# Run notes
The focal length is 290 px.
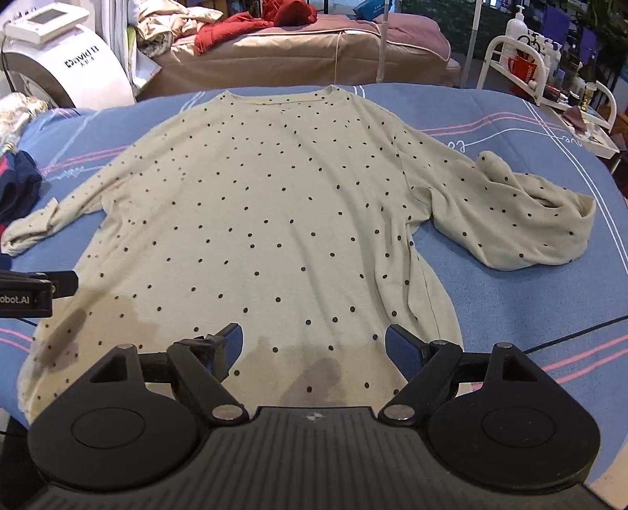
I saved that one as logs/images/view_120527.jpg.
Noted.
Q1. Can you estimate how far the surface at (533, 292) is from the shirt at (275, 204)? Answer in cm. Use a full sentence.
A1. The distance from the shirt at (275, 204) to the surface at (533, 292) is 27.0cm.

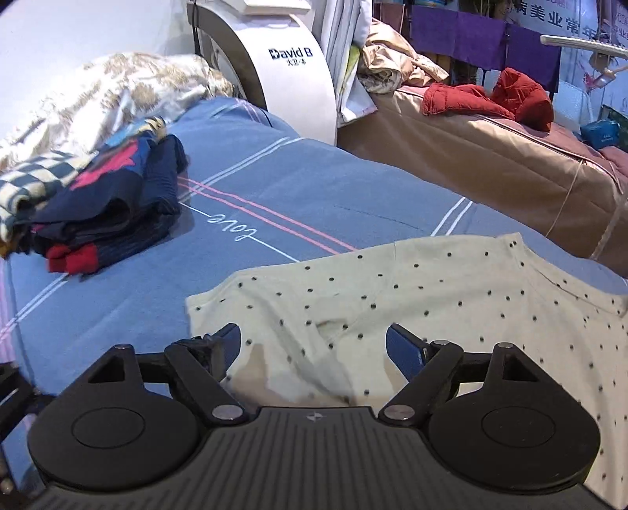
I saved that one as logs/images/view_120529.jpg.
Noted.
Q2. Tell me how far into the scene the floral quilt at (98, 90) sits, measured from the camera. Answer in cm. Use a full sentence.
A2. The floral quilt at (98, 90) sits 46.7cm from the camera.

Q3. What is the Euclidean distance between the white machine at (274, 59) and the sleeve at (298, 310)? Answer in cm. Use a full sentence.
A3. The actual distance between the white machine at (274, 59) and the sleeve at (298, 310) is close to 80.8cm.

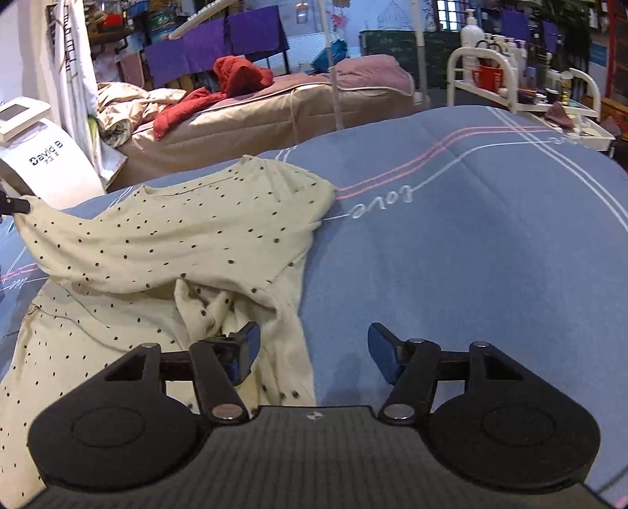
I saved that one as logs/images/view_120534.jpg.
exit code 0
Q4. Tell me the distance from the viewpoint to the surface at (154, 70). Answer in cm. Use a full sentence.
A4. In camera coordinates, the surface at (154, 70) has a depth of 155.1cm.

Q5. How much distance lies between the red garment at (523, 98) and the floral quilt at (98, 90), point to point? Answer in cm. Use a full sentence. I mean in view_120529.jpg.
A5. The distance from the red garment at (523, 98) to the floral quilt at (98, 90) is 126.0cm.

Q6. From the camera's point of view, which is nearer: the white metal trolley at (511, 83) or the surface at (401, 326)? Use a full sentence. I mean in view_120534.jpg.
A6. From the camera's viewpoint, the closer of the white metal trolley at (511, 83) and the surface at (401, 326) is the surface at (401, 326).

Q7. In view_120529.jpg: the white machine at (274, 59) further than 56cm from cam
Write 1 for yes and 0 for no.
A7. 1

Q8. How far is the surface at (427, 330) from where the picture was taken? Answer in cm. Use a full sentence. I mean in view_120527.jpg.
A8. The distance between the lens and the surface at (427, 330) is 21.2cm.

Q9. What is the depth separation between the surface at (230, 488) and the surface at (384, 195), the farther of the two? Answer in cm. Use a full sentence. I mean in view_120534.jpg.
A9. The depth of the surface at (384, 195) minus the depth of the surface at (230, 488) comes out to 24.5cm.

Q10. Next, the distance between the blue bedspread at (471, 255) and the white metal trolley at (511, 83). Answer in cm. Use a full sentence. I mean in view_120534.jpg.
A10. The real-world distance between the blue bedspread at (471, 255) and the white metal trolley at (511, 83) is approximately 66.8cm.

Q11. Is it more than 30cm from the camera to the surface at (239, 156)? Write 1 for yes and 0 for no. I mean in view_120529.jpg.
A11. 1

